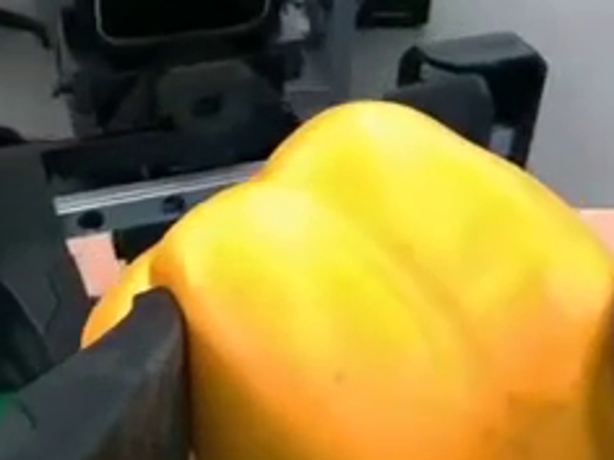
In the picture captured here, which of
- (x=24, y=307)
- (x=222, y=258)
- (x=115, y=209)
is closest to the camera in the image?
(x=222, y=258)

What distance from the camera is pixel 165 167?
21.5 cm

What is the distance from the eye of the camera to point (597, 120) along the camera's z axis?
6.974 feet

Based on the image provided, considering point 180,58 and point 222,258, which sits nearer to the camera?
point 222,258

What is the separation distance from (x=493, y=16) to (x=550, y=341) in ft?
8.329

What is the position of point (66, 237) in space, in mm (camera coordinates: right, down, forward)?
(-57, 2, 199)

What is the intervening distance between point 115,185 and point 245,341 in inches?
5.03

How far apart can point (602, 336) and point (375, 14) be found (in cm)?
242.1

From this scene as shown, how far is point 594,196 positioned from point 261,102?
182.6 cm

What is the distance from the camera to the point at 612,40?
7.889ft

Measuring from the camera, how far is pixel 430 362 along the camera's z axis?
96mm

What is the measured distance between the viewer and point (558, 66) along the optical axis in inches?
90.57

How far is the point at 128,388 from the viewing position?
77mm

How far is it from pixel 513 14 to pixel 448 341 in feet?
8.428

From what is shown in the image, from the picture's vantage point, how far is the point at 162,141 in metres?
0.211

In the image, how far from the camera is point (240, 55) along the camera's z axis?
0.222 m

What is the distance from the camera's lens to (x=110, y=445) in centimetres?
7.1

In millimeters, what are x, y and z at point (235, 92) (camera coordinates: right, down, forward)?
(-19, -36, 217)

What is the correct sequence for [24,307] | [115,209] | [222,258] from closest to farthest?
[222,258]
[24,307]
[115,209]

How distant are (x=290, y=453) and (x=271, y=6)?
0.146 metres

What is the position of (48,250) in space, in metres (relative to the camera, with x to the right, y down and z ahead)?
(-0.056, 0.004, 0.182)

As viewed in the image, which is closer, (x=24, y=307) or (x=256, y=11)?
(x=24, y=307)
